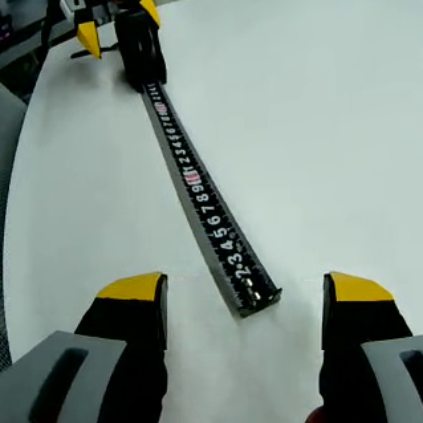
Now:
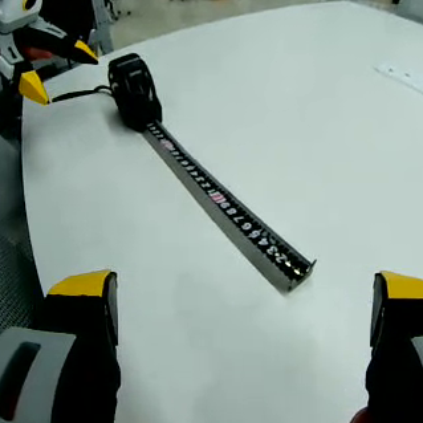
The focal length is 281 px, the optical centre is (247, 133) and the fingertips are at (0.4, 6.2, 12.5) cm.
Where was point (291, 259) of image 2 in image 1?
[254, 276]
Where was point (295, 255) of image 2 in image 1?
[261, 273]
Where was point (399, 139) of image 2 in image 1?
out of view
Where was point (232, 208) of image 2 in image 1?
[205, 194]
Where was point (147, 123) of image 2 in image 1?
[148, 83]
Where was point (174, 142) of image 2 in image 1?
[169, 106]
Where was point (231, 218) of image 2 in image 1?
[198, 206]
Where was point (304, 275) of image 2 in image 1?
[265, 302]
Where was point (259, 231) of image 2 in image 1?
[226, 230]
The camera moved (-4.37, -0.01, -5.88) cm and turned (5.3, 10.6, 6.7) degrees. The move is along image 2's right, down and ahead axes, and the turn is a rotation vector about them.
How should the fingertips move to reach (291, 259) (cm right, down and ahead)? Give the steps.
Same point in image 1: (254, 276)
Lens distortion: large, but it mostly cancels out here
Corrected for the turn = (254, 276) rotated by (-5.3, -10.6, -6.7) degrees = (220, 313)
Disparity in x = 220 − 291 = -71 px
Pixels from centre = 220 − 247 = -27 px
Depth = (focal length × move right − pixels from centre × move ahead) ÷ disparity = (281 × (-4.37) − (-27) × (-5.88)) ÷ (-71) = (-1227.97 − 158.76) ÷ (-71) = -1386.73 ÷ (-71) = 19.5 cm
Right of the camera ≈ 3.3 cm
Down from the camera ≈ 9.5 cm
From the fingertips = (right, down, depth) − fingertips = (3.3, 9.5, 19.5) − (0.4, 6.2, 12.5) = (2.9, 3.3, 7.0) cm
Between the fingers? no
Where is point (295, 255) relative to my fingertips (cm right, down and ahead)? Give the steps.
Same point in image 1: (261, 273)
Lens distortion: large, but it mostly cancels out here
Corrected for the turn = (261, 273) rotated by (-5.3, -10.6, -6.7) degrees = (227, 308)
Disparity in x = 227 − 295 = -68 px
Pixels from centre = 227 − 247 = -20 px
Depth = (focal length × move right − pixels from centre × move ahead) ÷ disparity = (281 × (-4.37) − (-20) × (-5.88)) ÷ (-68) = (-1227.97 − 117.6) ÷ (-68) = -1345.57 ÷ (-68) = 19.8 cm
Right of the camera ≈ 3.7 cm
Down from the camera ≈ 9.3 cm
From the fingertips = (right, down, depth) − fingertips = (3.7, 9.3, 19.8) − (0.4, 6.2, 12.5) = (3.3, 3.1, 7.3) cm
Between the fingers? no
